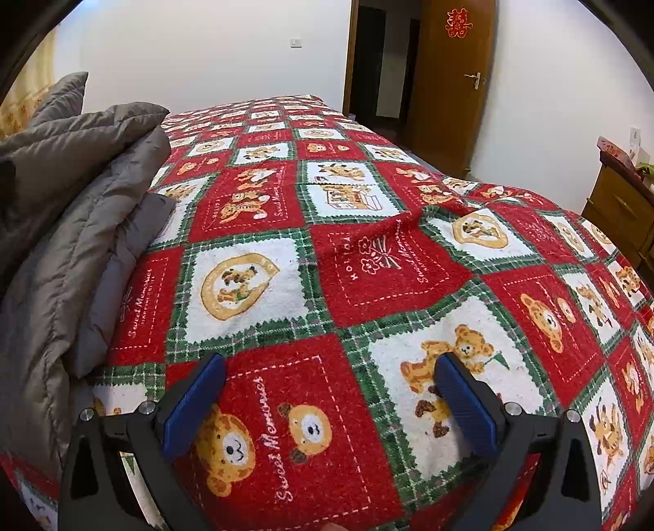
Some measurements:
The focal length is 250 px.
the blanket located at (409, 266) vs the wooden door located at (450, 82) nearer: the blanket
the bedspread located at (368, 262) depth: 163 millimeters
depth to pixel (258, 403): 99 millimeters
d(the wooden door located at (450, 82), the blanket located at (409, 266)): 2372 millimeters
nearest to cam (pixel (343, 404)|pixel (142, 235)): pixel (343, 404)
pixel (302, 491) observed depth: 74 millimeters
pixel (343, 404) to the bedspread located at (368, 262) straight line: 92 millimeters
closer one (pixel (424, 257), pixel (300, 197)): pixel (424, 257)
